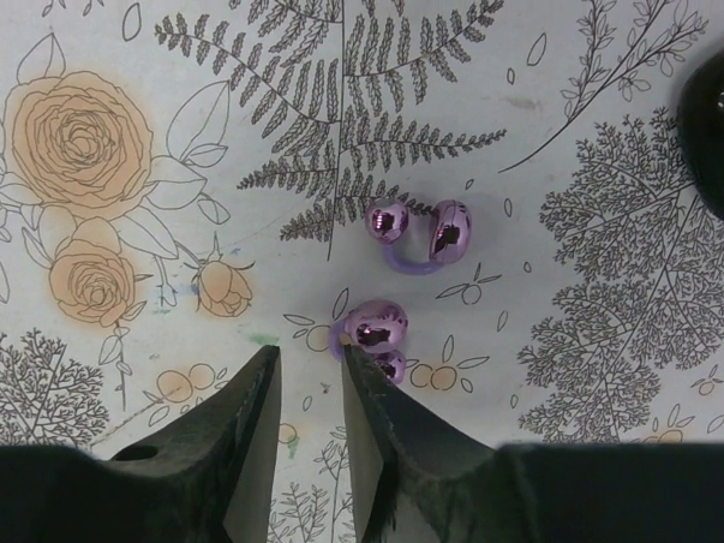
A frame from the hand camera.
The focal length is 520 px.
If the jaws kept going straight ahead, would they pass within 50 mm of the lilac earbud seen at [388, 210]? Write 1 for yes and 0 for no.
Answer: 1
How far ahead of your fingertips is the lilac earbud seen at [388, 210], counting only the way the gripper faces?
Answer: around 31 mm
